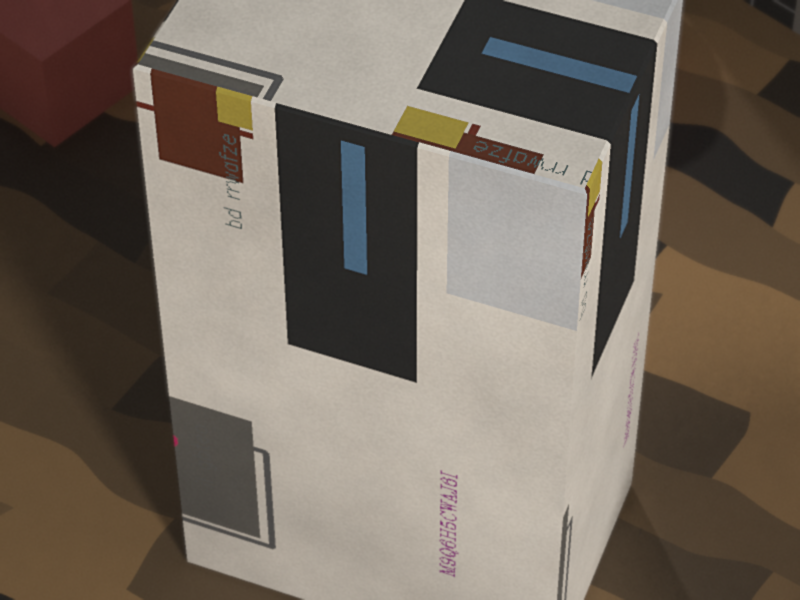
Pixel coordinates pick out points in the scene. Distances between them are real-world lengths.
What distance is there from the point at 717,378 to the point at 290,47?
0.687 ft

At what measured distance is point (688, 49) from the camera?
0.777 m

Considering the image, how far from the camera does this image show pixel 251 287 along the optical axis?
566 mm

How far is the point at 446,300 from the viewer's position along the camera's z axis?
0.544 meters

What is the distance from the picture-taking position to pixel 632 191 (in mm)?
553

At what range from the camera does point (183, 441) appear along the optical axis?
619 mm

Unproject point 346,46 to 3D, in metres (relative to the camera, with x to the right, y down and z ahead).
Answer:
(-0.011, -0.051, 0.531)

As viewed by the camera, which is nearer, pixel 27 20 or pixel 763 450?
pixel 763 450

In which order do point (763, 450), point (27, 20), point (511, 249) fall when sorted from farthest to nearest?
point (27, 20) > point (763, 450) > point (511, 249)

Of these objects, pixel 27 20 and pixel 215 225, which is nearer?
pixel 215 225

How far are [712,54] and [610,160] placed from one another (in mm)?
266

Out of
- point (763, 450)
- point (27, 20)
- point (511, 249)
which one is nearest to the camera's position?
point (511, 249)

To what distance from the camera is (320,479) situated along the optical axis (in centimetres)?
60.9

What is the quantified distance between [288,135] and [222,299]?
6.0 centimetres

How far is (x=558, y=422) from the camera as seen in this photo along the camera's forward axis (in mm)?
560

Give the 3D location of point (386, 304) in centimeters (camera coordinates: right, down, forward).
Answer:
(-0.3, 0.1, 55.3)

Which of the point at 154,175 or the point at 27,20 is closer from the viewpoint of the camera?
the point at 154,175

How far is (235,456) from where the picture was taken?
2.020 feet

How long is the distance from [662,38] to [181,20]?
0.320 ft

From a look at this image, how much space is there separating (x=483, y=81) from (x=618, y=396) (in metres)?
0.115

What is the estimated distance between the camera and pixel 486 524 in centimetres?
59.8

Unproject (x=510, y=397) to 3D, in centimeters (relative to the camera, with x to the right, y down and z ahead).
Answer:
(2.3, 2.1, 56.0)

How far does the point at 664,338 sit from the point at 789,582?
0.083m
